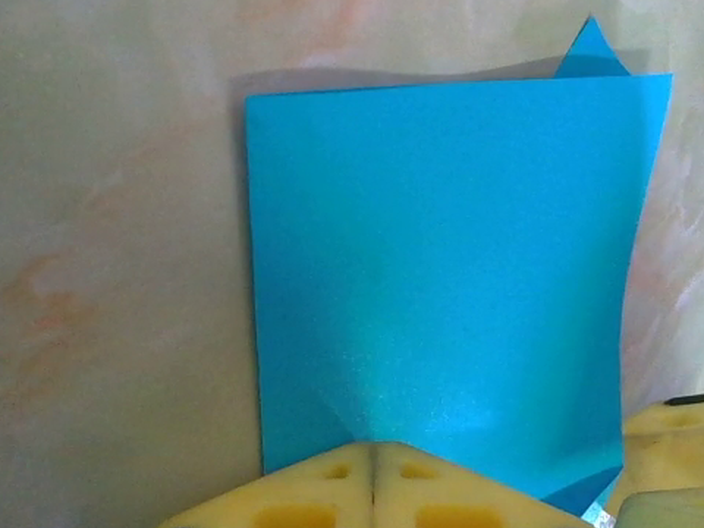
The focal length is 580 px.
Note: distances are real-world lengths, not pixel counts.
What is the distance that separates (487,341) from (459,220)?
1.03 inches

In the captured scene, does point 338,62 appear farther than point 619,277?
No

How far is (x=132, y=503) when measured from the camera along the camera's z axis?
0.069m

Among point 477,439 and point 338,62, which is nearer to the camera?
point 338,62

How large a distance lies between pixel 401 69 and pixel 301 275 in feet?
0.100

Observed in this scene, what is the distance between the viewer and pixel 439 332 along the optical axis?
3.76 inches

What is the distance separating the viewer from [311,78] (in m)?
0.068

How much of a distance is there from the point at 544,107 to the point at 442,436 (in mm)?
60

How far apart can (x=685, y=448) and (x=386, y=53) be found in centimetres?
13.3

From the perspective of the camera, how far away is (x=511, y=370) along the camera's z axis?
11.2 cm

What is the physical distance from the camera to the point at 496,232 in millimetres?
97

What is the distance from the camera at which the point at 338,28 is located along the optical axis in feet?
0.225

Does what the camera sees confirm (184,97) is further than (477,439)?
No

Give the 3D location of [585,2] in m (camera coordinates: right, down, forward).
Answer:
(0.041, -0.046, 0.100)

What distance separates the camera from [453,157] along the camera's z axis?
0.086m

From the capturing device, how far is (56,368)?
5.9 cm

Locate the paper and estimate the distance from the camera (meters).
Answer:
(440, 272), 0.091 meters

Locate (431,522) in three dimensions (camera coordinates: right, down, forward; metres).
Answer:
(0.010, 0.032, 0.072)
